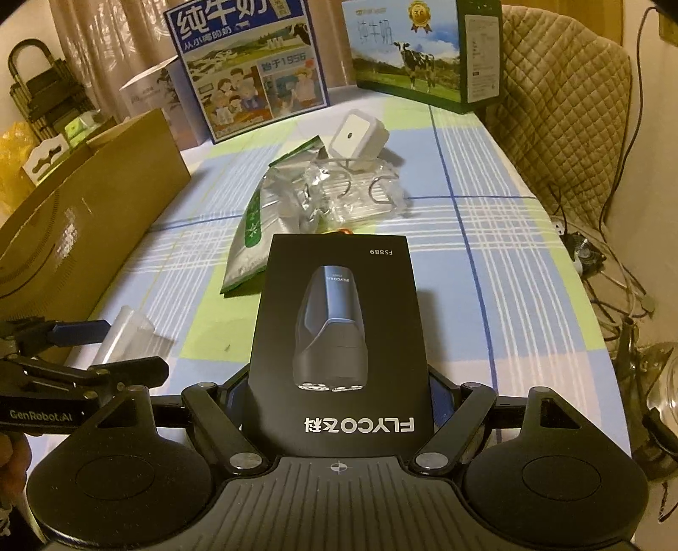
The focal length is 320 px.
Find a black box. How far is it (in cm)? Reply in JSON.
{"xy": [340, 370], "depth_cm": 11.7}
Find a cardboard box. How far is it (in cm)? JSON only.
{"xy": [144, 163], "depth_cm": 32.7}
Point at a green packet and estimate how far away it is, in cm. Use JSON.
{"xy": [276, 209], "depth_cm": 25.3}
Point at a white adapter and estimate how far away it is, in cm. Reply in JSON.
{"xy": [361, 136], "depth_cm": 30.6}
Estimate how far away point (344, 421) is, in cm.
10.5
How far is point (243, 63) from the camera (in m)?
0.40
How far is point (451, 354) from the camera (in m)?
0.18
